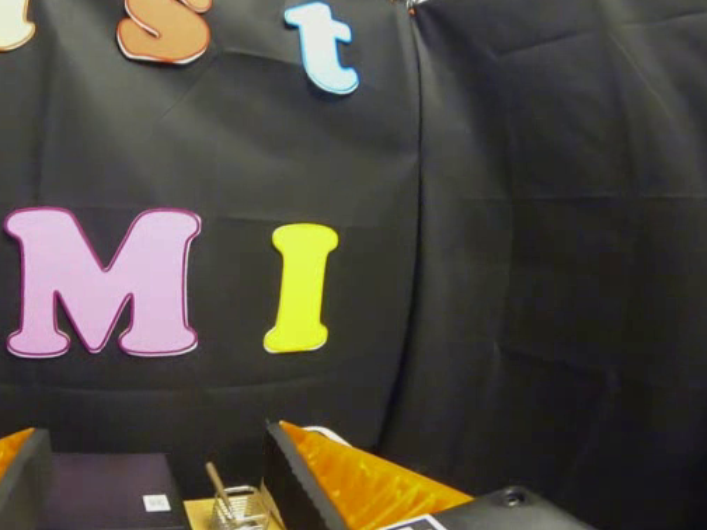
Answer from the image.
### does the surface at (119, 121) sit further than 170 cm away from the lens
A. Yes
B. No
B. No

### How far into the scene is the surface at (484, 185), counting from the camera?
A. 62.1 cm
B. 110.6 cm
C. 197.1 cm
B. 110.6 cm

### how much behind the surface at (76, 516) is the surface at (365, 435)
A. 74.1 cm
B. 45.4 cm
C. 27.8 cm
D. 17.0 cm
A. 74.1 cm

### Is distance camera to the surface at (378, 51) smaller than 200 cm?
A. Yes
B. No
A. Yes

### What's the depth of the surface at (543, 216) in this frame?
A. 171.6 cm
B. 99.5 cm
B. 99.5 cm

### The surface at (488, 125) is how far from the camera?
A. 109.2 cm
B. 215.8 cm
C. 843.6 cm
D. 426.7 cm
A. 109.2 cm

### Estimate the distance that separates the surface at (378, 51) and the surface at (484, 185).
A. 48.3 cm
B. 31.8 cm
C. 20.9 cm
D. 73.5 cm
A. 48.3 cm

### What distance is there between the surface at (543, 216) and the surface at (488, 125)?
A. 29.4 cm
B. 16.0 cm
A. 29.4 cm

